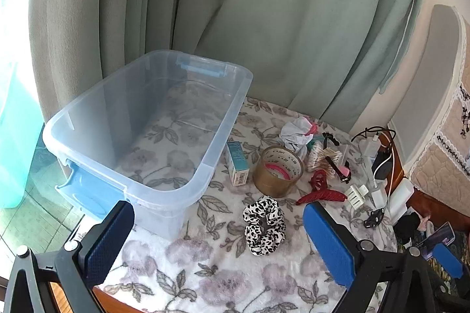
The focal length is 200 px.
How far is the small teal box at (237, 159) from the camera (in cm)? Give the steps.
Physical size ≈ 8.3 cm
Edge pixels: (235, 141), (240, 185)
Size in pixels = √((240 - 235)² + (185 - 141)²) = 44 px
Distance = focal length × physical size / size in pixels = 200 × 8.3 / 44 = 37.7 cm
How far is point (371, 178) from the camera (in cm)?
41.7
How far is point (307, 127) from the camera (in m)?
0.406
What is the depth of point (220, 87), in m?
0.383
